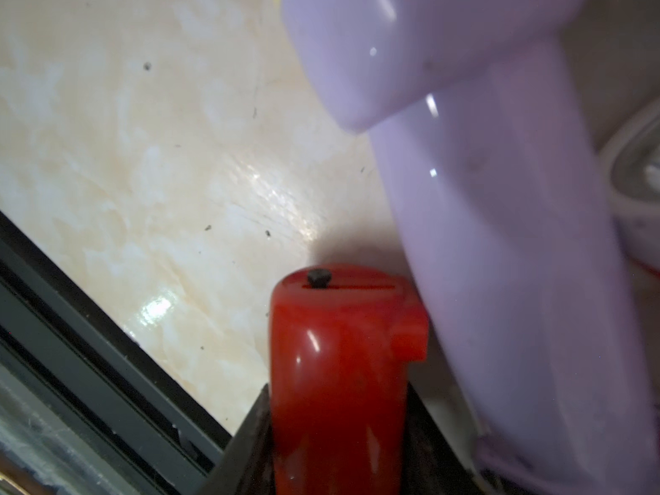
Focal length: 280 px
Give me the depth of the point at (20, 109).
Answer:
3.9 in
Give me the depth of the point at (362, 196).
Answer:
3.2 in
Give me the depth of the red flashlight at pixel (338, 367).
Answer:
2.6 in
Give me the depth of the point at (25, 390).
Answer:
5.4 in
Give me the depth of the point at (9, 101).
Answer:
3.9 in
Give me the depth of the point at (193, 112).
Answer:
3.4 in
